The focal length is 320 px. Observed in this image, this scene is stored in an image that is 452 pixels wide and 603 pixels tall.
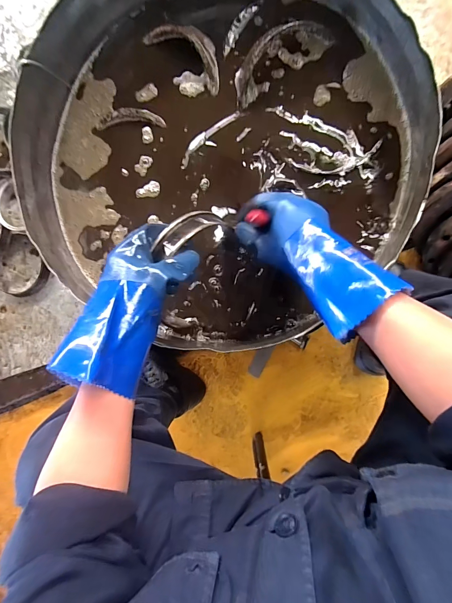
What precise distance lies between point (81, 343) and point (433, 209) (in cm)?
69.8

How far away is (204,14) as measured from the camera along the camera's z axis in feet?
1.768

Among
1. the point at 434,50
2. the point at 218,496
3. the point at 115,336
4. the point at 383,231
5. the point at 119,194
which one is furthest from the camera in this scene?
the point at 434,50

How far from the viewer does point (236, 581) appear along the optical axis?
254 millimetres

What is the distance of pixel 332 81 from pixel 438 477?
520 mm

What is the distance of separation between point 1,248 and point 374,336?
96.2 cm

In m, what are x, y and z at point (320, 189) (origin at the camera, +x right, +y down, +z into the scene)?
(0.143, -0.169, 0.482)

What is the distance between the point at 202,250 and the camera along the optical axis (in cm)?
49.2

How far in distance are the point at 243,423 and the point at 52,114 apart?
75.1cm

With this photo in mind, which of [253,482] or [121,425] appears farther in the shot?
[253,482]

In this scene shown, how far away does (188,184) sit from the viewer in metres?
0.510

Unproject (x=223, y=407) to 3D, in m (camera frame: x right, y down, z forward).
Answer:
(-0.005, 0.269, 0.815)

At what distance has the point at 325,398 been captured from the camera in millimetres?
785

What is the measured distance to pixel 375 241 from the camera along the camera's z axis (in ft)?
1.525

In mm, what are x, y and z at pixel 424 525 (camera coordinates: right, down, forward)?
(122, 138, 197)

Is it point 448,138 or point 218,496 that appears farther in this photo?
point 448,138

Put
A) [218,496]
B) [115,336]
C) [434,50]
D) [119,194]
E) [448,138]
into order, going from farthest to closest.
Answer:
1. [434,50]
2. [448,138]
3. [119,194]
4. [218,496]
5. [115,336]

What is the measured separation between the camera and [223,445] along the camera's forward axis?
31.97 inches

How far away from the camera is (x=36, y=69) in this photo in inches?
18.43

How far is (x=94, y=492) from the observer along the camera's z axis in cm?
30.2

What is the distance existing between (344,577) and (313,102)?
563 millimetres

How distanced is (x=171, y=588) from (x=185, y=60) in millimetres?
672

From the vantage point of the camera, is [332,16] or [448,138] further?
[448,138]
